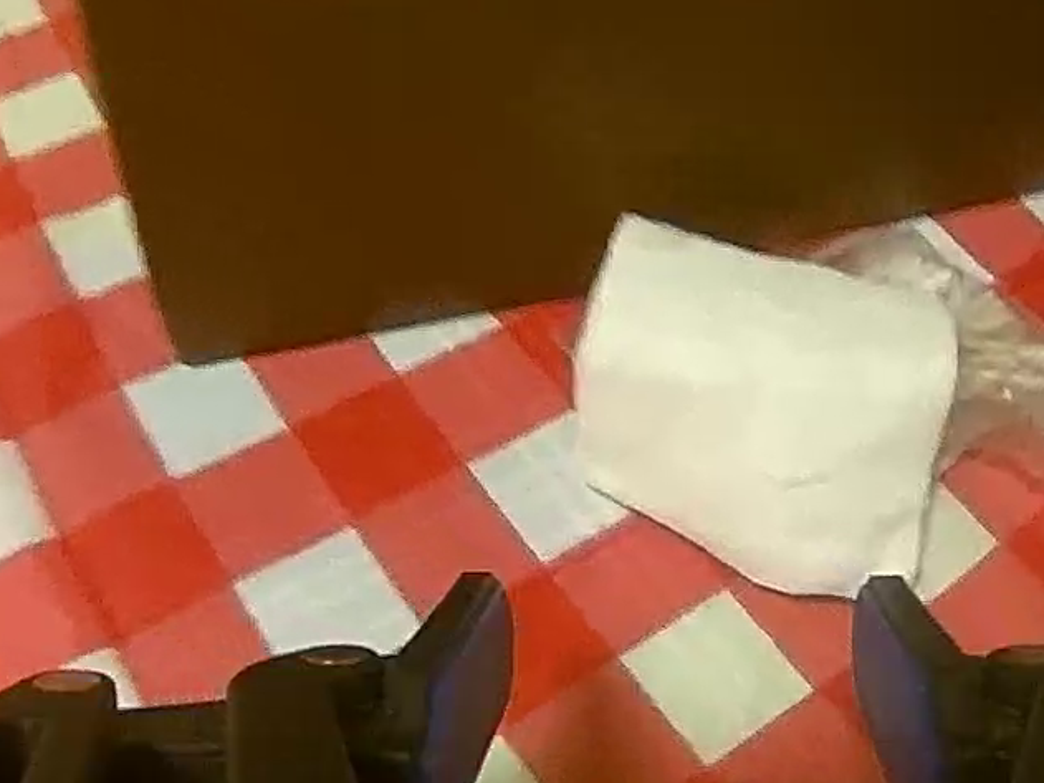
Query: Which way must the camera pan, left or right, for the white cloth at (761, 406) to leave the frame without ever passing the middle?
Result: left
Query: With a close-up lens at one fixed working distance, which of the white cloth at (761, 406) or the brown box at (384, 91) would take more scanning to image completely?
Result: the brown box
